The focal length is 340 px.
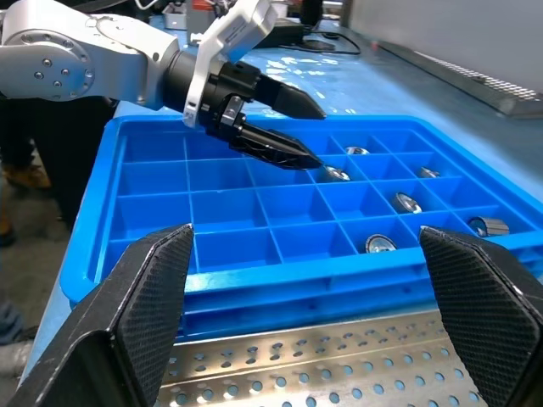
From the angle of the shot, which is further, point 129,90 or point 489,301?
point 129,90

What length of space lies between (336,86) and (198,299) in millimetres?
619

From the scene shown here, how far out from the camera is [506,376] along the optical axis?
66 mm

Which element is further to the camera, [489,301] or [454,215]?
[454,215]

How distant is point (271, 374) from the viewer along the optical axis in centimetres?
20.1

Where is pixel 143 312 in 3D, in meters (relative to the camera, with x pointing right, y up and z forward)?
(-0.025, -0.022, 0.067)

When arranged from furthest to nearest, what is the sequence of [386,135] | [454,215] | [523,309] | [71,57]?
[386,135], [454,215], [71,57], [523,309]

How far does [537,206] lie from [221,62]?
285mm

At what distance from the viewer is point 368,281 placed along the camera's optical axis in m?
0.213

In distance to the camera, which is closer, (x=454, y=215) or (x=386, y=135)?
(x=454, y=215)

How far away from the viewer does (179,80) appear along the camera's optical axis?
10.57 inches

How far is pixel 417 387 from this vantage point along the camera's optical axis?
0.680 ft

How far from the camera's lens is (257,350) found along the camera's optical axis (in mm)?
201

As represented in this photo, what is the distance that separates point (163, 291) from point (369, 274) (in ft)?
0.523

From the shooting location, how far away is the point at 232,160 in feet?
1.029

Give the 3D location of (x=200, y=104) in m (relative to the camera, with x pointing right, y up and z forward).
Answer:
(-0.052, 0.078, 0.266)

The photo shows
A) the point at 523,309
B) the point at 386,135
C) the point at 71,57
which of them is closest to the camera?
the point at 523,309

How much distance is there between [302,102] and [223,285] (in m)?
0.201

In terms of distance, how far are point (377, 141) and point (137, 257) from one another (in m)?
0.362

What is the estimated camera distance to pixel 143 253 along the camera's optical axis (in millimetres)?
77

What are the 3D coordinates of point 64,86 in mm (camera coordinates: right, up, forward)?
(-149, 86, 246)

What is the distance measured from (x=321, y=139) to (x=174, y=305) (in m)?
0.327

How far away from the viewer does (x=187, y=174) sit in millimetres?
307
